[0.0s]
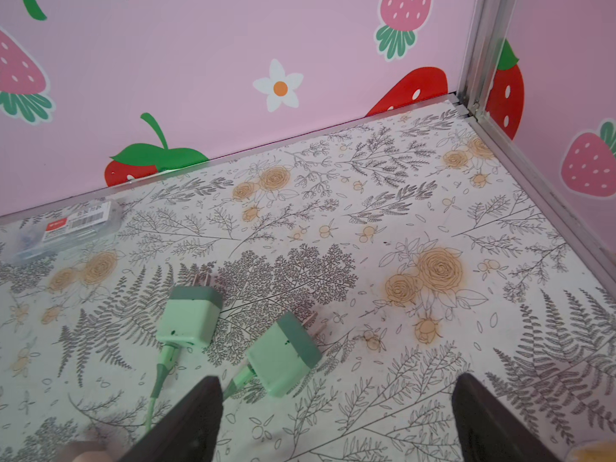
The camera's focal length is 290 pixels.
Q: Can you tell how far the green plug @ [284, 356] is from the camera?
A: Maybe 0.220 metres.
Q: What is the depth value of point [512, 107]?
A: Roughly 0.348 metres.
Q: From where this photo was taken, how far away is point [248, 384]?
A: Maybe 0.241 metres.
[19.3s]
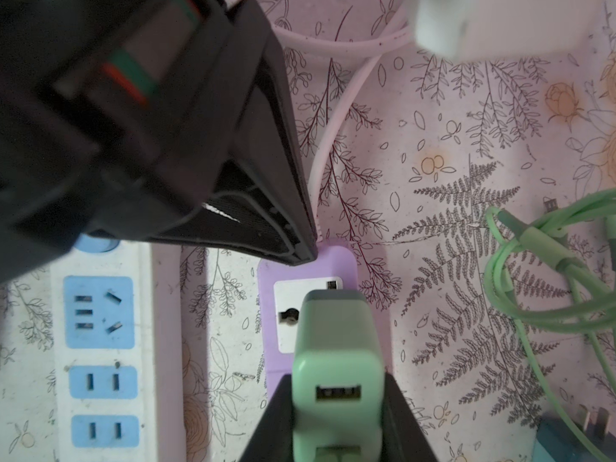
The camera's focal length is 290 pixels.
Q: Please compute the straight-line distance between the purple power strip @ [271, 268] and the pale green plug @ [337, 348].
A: That's roughly 0.068 metres.
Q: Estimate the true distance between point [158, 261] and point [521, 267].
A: Looks like 0.202 metres.
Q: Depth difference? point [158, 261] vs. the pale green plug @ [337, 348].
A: Point [158, 261] sits 0.075 metres further back.
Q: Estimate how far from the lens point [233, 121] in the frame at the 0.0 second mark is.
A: The camera is 0.408 metres from point [233, 121] in the frame at the 0.0 second mark.
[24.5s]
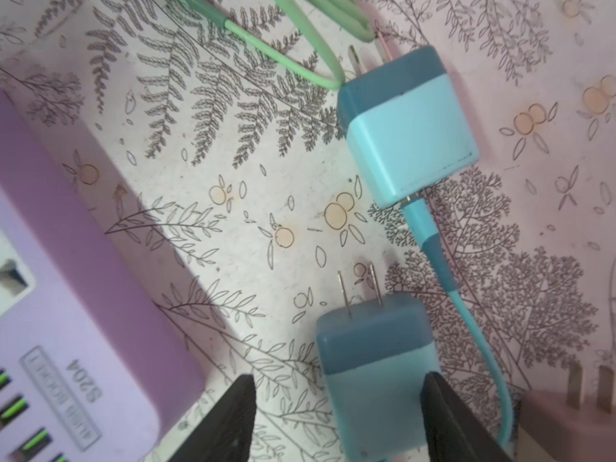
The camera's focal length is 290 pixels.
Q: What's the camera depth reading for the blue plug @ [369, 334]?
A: It's 0.097 metres away.
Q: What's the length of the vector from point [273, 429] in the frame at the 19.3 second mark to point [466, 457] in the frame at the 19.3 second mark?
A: The distance is about 0.169 metres.
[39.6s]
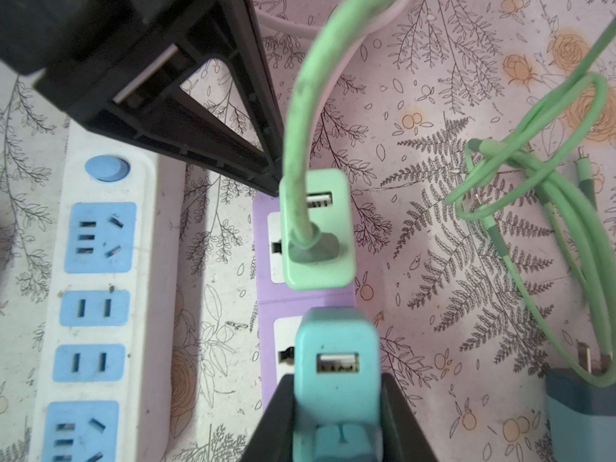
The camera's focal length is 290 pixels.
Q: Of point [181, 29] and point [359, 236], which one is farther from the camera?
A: Point [359, 236] is the farther one.
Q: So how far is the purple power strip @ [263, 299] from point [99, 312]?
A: Around 0.081 metres.
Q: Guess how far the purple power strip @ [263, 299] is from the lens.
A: Somewhere near 0.144 metres.
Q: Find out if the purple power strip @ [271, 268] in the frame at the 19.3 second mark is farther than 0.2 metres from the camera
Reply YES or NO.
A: NO.
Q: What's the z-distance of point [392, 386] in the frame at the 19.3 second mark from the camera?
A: Maybe 0.083 metres.
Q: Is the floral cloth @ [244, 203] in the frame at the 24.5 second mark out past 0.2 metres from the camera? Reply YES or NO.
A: NO.
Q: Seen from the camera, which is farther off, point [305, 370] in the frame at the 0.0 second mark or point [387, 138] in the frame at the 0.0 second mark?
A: Looks like point [387, 138] in the frame at the 0.0 second mark.
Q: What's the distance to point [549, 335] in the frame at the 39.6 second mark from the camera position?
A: Close to 0.149 metres.
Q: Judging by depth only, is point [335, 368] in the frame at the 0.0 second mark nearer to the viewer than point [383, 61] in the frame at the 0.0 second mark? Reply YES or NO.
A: YES.
